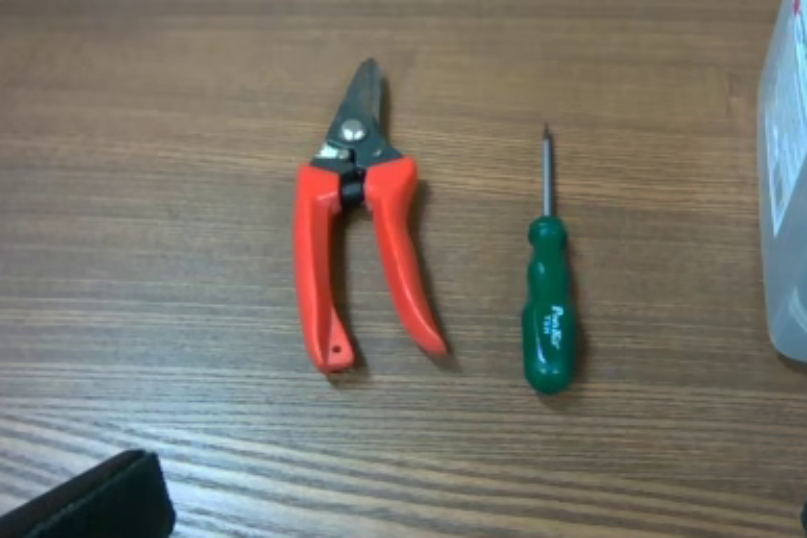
<question>I need to line up with the screwdriver @ (549, 311). How far sideways, in centimetres?</question>
<answer>right by 2.0 cm</answer>
<question>Are my fingertips within 9 cm of the pliers @ (359, 172)? Reply YES or NO.</question>
<answer>NO</answer>
<question>how far ahead of the gripper tips is the screwdriver @ (549, 311) along its axis
Answer in centimetres.</question>
<answer>about 13.0 cm</answer>
